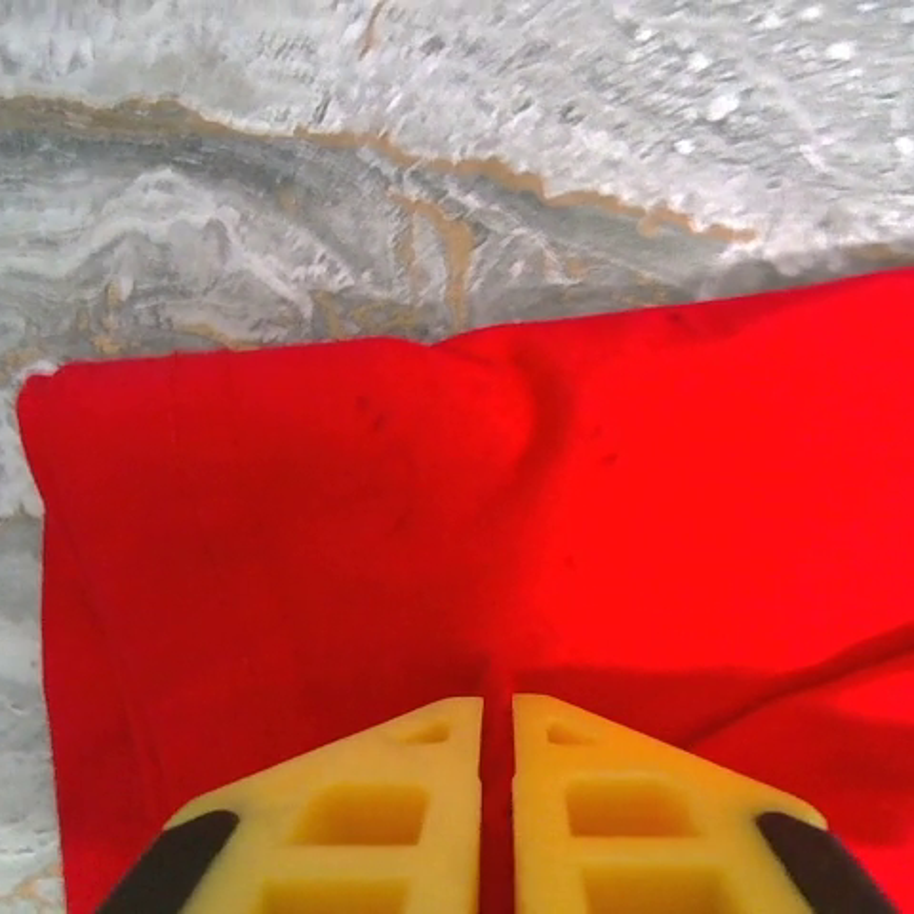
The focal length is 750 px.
Q1. Moving forward 1 centimeter along where it's aimed, does the hand stay short of the red cloth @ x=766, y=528?
A1. Yes

Q2. Operator question: how far should I jog the arm left/right and up/down to center on the red cloth? A rough figure will do.
A2. Right 4 centimeters / up 1 centimeter

